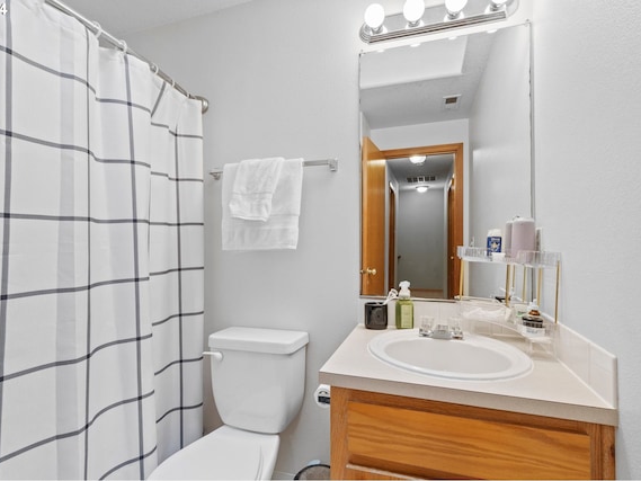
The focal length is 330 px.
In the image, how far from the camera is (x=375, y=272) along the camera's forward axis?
1477mm

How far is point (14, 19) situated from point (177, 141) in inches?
28.8

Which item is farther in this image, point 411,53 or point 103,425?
point 411,53

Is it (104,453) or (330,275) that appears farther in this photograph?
(330,275)

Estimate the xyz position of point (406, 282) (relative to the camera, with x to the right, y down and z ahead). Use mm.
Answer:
(366, 179, 1423)

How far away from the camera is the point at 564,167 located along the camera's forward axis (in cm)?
95

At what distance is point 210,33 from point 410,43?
1041 millimetres

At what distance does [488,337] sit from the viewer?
1198mm

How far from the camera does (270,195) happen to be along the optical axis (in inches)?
58.0

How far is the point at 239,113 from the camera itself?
66.1 inches

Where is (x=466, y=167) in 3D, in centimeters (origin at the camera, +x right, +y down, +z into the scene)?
(60, -30, 137)

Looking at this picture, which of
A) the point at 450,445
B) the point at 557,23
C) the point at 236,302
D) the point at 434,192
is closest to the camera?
the point at 450,445

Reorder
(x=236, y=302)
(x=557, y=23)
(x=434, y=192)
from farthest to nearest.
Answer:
(x=236, y=302) > (x=434, y=192) > (x=557, y=23)

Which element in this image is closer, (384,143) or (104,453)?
(104,453)

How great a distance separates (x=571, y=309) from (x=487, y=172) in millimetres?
624

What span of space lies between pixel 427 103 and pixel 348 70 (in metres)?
0.39

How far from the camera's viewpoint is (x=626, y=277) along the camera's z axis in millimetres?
665

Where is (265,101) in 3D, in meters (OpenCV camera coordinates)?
(-0.27, -0.68, 1.63)

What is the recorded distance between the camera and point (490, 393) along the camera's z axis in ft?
2.57

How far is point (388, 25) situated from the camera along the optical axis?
1439 millimetres

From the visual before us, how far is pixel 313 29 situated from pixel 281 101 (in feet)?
1.16

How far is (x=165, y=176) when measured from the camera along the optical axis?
4.83 feet

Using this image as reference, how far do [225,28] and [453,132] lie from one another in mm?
1262
